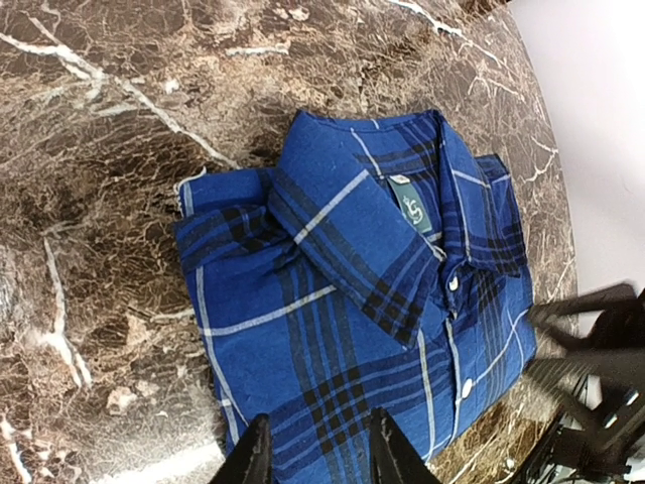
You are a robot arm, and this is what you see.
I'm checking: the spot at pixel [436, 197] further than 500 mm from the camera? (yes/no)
no

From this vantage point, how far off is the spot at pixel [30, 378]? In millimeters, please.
115 mm

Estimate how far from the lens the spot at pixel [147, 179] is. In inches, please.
6.0 in

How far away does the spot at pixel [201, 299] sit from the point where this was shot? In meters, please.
0.135 m

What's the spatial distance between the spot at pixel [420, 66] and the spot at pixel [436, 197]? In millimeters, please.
140 mm

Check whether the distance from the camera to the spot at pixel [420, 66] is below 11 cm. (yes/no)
no

